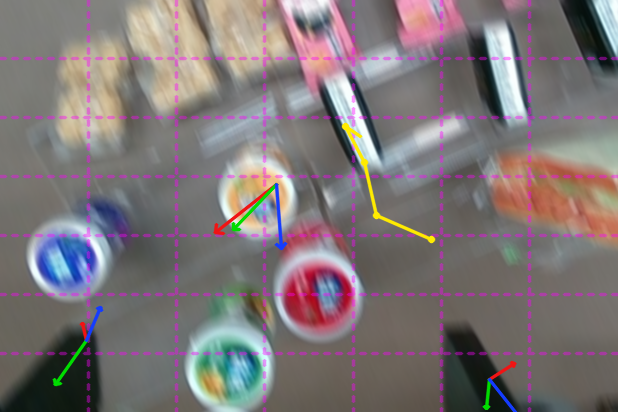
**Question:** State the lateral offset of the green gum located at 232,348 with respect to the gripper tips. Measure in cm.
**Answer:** My estimate is 4.3 cm left.

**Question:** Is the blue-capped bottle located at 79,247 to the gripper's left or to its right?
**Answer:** I'm going with left.

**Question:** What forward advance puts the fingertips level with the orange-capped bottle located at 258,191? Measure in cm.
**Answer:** Close to 26.9 cm.

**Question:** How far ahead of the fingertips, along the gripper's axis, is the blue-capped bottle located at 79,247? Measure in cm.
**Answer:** 26.4 cm along the approach axis.

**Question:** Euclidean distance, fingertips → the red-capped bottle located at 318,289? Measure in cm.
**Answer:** About 22.1 cm.

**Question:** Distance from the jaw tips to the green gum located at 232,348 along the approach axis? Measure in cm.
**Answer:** Around 20.7 cm forward.

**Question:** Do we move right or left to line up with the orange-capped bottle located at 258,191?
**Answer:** Left, I think.

